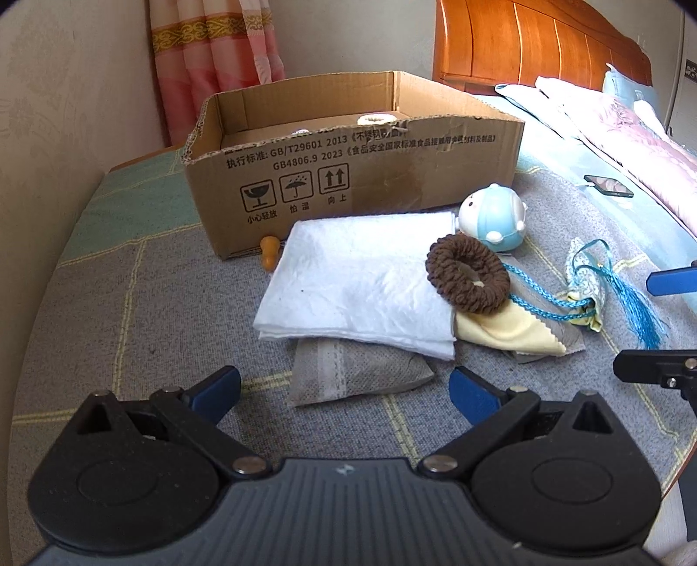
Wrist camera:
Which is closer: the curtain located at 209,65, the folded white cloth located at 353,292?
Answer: the folded white cloth
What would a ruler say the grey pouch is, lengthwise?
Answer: 0.060m
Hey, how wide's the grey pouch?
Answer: 0.024m
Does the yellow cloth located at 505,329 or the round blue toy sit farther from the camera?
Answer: the round blue toy
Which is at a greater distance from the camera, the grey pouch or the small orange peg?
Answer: the small orange peg
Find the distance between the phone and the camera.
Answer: 0.545m
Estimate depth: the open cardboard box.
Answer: 0.205m
